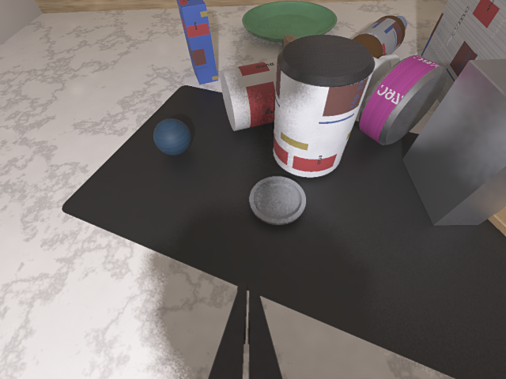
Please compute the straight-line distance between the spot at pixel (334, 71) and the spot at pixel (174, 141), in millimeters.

~166 mm.

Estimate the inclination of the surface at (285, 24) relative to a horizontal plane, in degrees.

~0 deg.

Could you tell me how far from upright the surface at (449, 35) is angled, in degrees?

~0 deg.

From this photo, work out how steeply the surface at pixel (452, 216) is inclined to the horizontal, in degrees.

~90 deg.

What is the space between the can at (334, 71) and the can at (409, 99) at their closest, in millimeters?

~18 mm.

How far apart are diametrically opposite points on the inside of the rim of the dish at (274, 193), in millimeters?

~46 mm.

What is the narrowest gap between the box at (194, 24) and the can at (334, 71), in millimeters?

~157 mm.

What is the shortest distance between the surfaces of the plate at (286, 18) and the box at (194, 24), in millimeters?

~100 mm.

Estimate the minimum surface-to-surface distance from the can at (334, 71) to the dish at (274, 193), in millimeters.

~10 mm.

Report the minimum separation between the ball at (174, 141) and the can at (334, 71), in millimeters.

~92 mm.

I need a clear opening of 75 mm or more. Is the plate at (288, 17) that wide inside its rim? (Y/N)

Y.

